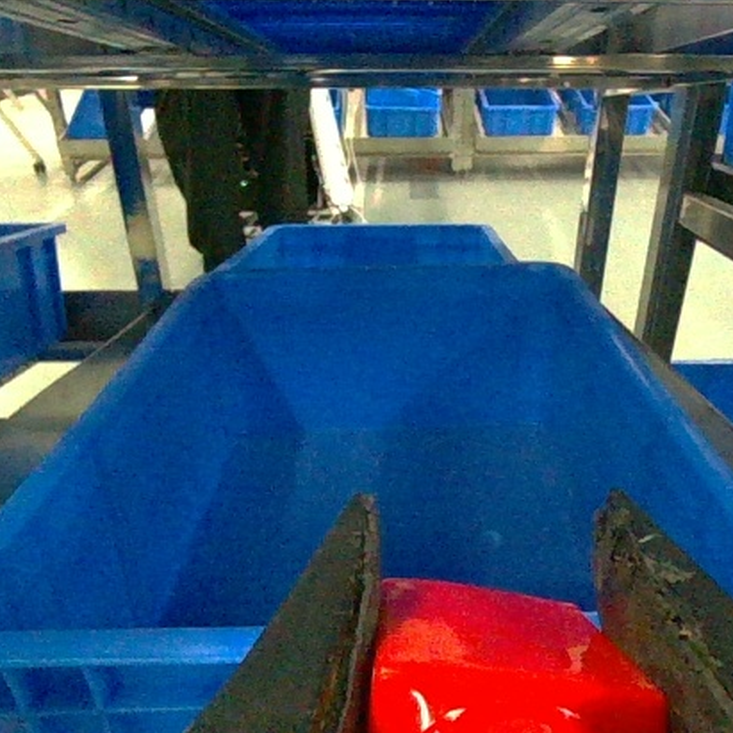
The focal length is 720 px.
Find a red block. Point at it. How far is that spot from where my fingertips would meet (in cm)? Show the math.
Where the fingertips would meet: pixel (482, 514), depth: about 10.1 cm
Red block: pixel (509, 673), depth: about 7.2 cm
Ahead = object depth - fingertip depth = 7.2 - 10.1 = -2.9 cm
Right of the fingertips: about 0.0 cm
Down from the fingertips: about 1.0 cm
Distance = sqrt(ahead^2 + right^2 + down^2) = sqrt((-2.9)^2 + 0.0^2 + 1.0^2) = 3.1 cm
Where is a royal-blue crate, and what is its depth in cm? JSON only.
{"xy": [377, 427], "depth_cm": 69.0}
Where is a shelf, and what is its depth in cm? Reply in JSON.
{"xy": [680, 202], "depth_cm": 97.6}
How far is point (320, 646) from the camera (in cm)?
6.9
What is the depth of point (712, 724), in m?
0.066
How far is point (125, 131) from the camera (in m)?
0.977
